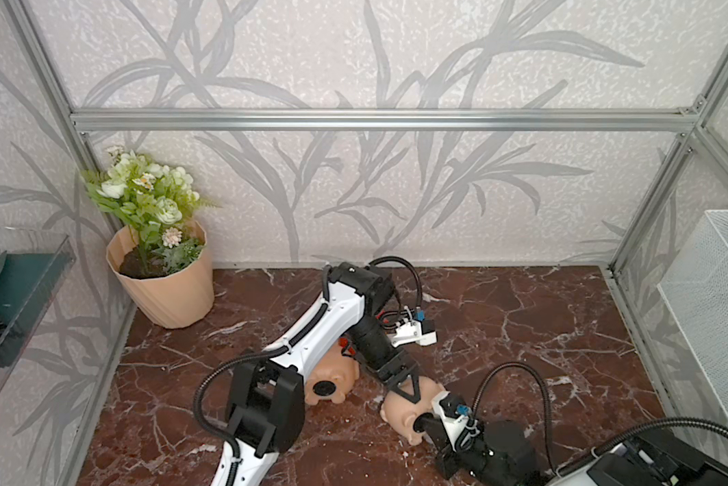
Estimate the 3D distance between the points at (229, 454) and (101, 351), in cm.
62.0
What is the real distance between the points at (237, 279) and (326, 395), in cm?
41.6
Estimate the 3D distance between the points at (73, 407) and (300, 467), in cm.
48.3
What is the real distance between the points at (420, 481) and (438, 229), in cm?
58.6
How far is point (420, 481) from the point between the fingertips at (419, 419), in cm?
11.0
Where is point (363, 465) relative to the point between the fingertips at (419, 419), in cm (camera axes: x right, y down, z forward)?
-10.0, 8.9, 1.9
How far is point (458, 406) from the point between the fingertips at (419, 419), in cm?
14.1
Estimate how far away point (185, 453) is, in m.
0.92
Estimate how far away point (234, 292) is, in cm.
118.7
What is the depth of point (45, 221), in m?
0.92
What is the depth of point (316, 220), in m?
1.17
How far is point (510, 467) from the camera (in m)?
0.71
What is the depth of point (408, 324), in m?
0.89
